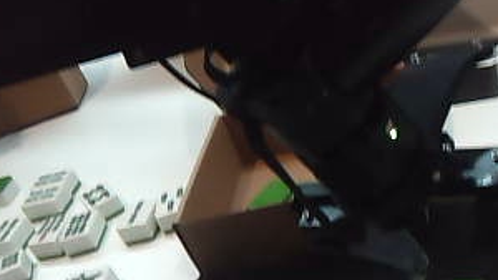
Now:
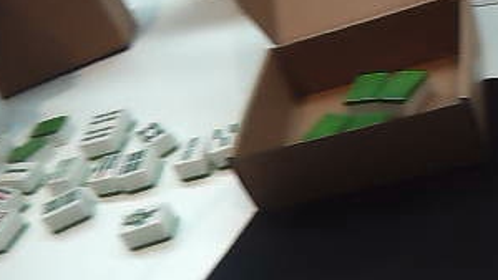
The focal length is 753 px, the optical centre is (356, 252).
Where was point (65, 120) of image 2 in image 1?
[9, 180]
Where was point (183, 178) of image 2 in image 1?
[127, 241]
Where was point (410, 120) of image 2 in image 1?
hidden
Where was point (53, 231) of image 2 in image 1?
out of view
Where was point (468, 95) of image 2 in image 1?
hidden
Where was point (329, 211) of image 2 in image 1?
[273, 277]
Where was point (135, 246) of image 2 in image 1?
out of view
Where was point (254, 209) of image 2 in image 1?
[198, 275]
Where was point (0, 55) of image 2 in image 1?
out of view
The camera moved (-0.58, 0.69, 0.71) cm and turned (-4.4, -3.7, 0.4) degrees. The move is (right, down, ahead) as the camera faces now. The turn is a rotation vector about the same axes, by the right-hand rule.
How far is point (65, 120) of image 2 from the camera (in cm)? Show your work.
Same point in image 1: (9, 180)
Lens distortion: small
Without the rotation = (9, 180) rotated by (4.4, 3.7, -0.4) degrees = (63, 126)
Disparity in y = 126 - 120 = 6 px, too small to triangulate
Depth by eye ≈ 91.0 cm
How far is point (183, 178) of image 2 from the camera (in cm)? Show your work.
Same point in image 1: (127, 241)
Lens distortion: small
Without the rotation = (127, 241) rotated by (4.4, 3.7, -0.4) degrees = (178, 185)
Disparity in y = 185 - 178 = 7 px, too small to triangulate
Depth by eye ≈ 73.7 cm
